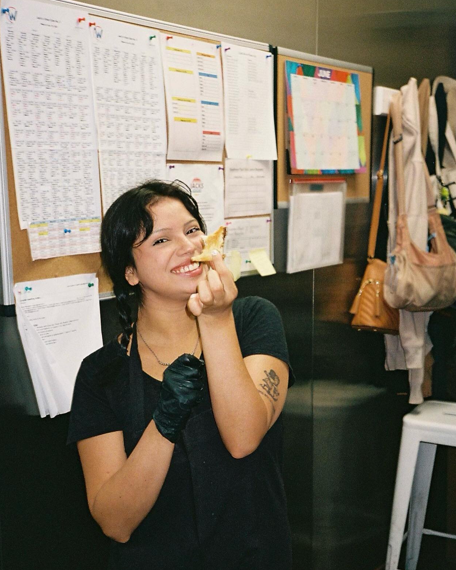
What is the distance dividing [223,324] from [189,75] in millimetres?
876

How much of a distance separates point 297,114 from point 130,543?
148cm

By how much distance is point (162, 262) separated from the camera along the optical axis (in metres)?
1.51

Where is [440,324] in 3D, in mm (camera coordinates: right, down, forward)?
(940, 173, 3066)

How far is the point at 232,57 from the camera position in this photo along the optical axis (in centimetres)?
210

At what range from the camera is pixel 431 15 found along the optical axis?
3068mm

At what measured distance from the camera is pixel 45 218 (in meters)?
1.64

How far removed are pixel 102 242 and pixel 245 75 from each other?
0.85 metres

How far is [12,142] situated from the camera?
5.12 feet

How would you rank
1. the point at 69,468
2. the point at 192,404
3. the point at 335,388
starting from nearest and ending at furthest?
the point at 192,404
the point at 69,468
the point at 335,388

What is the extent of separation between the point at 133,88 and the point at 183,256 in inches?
21.9

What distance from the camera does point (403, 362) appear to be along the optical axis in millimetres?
2905

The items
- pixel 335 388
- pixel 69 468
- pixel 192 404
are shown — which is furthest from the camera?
pixel 335 388

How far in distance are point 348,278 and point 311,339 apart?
333mm

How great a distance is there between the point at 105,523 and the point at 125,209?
2.21 ft

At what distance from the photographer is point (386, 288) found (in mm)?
2634

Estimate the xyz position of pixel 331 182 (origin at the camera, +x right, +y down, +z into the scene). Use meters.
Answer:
(0.38, -0.38, 2.57)

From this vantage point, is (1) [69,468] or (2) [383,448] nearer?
(1) [69,468]

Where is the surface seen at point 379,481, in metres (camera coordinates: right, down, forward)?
(0.66, 0.85, 3.01)

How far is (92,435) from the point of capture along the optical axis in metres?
1.48

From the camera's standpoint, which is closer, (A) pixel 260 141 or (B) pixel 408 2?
(A) pixel 260 141

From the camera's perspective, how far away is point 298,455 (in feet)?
8.29

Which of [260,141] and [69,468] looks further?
[260,141]
